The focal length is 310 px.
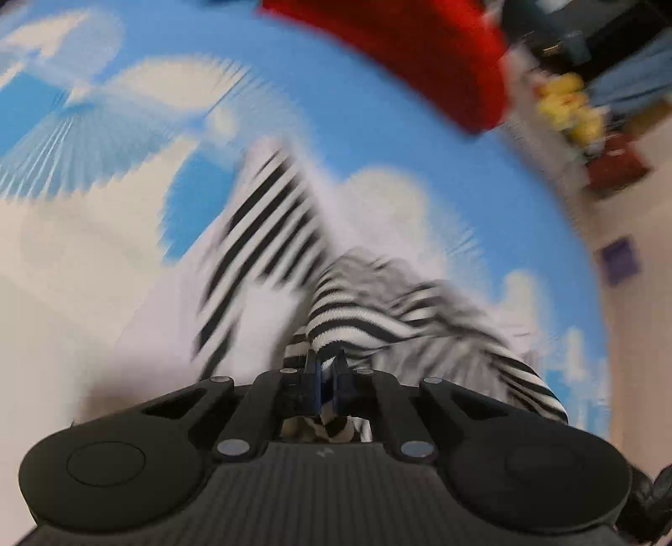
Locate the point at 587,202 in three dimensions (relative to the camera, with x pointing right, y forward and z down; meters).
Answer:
(1.261, 1.102, -0.388)

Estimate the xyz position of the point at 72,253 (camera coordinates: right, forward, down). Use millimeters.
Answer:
(-185, 169, -21)

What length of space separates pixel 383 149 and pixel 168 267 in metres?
0.33

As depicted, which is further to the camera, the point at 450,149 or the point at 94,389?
the point at 450,149

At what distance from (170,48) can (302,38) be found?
0.850 feet

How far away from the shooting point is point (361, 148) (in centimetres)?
38.0

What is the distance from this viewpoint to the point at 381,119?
1.444ft

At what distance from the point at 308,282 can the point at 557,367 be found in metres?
0.51

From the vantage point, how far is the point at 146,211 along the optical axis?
0.21 meters

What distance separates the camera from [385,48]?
482mm

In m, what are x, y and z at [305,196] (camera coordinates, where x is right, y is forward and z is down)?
(-0.022, 0.287, -0.080)

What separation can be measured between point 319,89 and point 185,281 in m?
0.34

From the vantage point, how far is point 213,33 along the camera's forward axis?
0.34 m

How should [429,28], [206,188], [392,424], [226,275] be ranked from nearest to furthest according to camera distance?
[392,424]
[226,275]
[206,188]
[429,28]

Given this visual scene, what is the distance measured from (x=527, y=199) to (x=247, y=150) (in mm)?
719

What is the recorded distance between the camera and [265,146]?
11.68 inches

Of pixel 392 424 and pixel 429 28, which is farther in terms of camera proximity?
pixel 429 28

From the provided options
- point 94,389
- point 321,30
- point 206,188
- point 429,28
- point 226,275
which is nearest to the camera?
point 94,389

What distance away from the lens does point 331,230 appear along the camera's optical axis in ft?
0.93

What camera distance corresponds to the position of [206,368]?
0.19 metres

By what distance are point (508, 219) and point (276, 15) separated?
24.20 inches

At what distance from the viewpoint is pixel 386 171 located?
386mm

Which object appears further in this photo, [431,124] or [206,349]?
[431,124]
